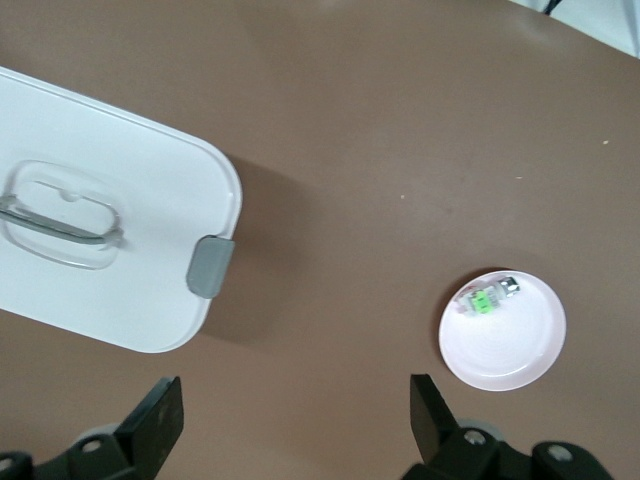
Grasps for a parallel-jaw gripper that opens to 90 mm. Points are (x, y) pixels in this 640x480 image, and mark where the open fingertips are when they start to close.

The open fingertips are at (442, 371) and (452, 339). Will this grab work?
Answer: No

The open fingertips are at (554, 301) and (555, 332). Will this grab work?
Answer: No

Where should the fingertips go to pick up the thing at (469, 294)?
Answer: [[452, 379], [467, 363]]

